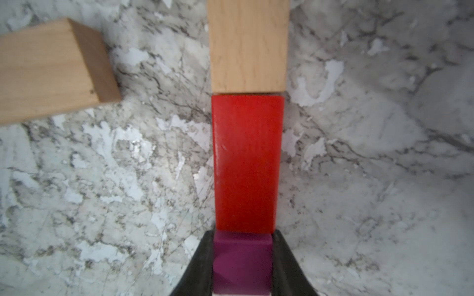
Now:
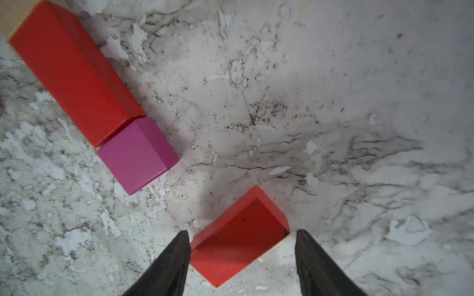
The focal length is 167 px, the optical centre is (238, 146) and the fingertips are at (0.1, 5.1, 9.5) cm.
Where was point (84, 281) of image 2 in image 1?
[82, 289]
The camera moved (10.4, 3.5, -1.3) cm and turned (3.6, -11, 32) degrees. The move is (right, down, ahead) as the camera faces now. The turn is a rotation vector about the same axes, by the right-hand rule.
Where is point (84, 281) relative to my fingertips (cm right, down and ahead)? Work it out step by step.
Same point in image 1: (82, 289)
Lens distortion: small
With the camera's turn undone = (82, 289) rotated by (-3.6, 11, -32) degrees = (217, 344)
Parallax in x = 217 − 84 = 133 px
Pixels from centre = 217 − 238 = -21 px
Depth = (focal length × move right − pixels from centre × move ahead) ÷ parallax = (167 × 10.4 − (-21) × (-1.3)) ÷ 133 = (1736.8 − 27.3) ÷ 133 = 1709.5 ÷ 133 = 12.9 cm
Right of the camera ≈ -12.0 cm
Down from the camera ≈ 9.8 cm
Offset = (right, down, depth) − fingertips = (-12.0, 9.8, 12.9) − (0.1, 5.1, 9.5) = (-12.1, 4.7, 3.4) cm
If I closed now, would that point be between the fingertips? no
